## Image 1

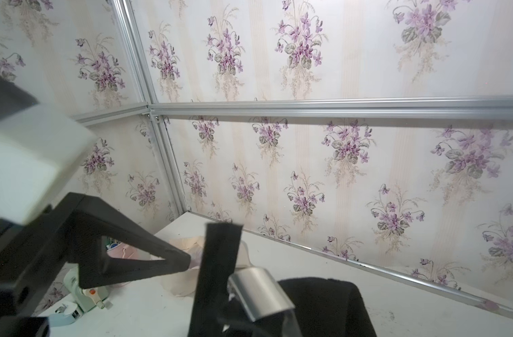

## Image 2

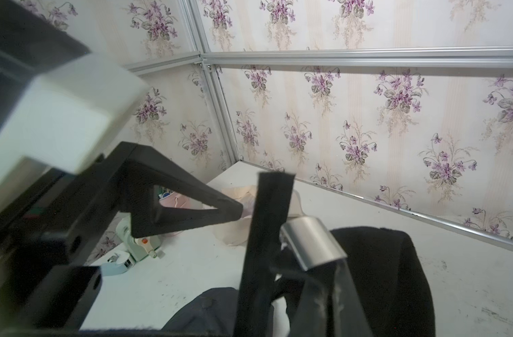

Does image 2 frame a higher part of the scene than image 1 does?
no
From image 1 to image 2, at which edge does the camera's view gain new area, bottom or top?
bottom
